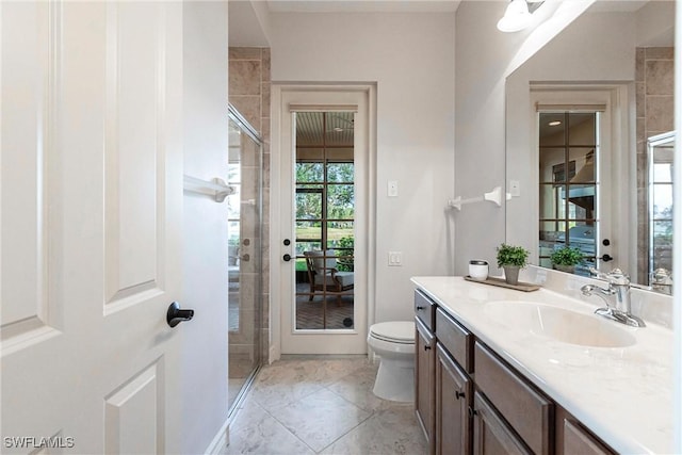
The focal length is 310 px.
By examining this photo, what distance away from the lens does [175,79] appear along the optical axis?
2.92 feet

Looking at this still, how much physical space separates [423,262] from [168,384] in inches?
85.4

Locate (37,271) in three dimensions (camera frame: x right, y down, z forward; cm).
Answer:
(-48, 7, 49)

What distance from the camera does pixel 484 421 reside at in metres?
0.94

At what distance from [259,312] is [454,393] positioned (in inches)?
71.5

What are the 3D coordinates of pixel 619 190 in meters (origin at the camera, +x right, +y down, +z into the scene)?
(1.02, -0.14, 1.14)

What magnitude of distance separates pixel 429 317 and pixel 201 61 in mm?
1568

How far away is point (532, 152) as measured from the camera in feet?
5.31

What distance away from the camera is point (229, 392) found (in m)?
1.96

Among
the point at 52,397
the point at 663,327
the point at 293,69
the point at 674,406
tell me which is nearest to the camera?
the point at 674,406

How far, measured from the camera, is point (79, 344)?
56cm

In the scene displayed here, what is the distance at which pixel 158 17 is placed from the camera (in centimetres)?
81

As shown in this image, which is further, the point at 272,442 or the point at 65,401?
the point at 272,442

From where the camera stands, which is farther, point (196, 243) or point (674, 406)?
point (196, 243)

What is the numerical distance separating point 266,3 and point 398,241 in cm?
219

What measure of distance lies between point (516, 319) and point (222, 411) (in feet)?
5.02

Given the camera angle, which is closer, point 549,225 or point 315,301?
point 549,225

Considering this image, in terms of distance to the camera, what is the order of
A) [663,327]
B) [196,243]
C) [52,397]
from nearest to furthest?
[52,397], [663,327], [196,243]

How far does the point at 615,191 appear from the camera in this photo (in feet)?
3.81

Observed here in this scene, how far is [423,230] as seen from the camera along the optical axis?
8.75 ft

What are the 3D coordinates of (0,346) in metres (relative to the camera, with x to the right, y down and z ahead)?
(-0.47, 0.16, 0.43)

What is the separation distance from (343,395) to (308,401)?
24 cm

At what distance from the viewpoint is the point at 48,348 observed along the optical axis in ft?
1.62
